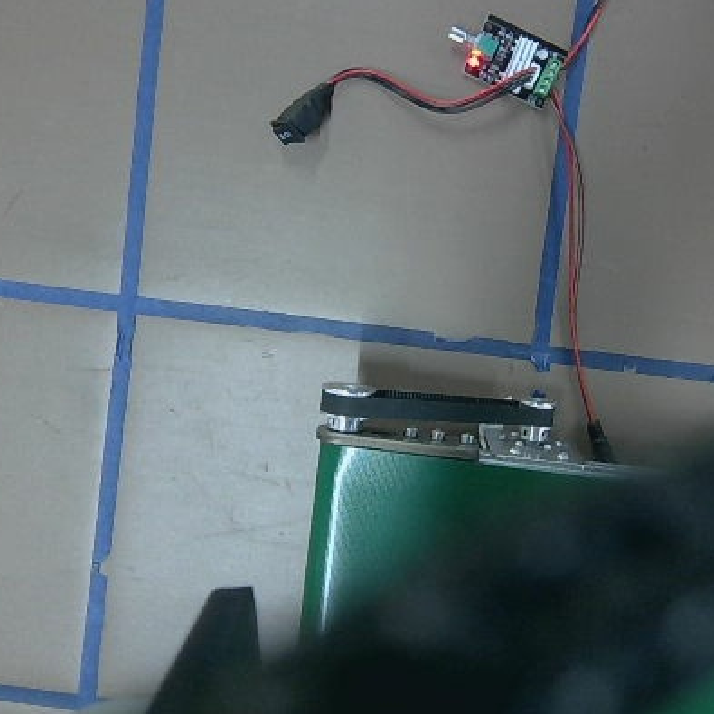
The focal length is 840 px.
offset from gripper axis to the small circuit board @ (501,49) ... 0.019 m to the right; 0.162 m up.
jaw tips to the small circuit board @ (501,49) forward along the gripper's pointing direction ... 0.327 m.
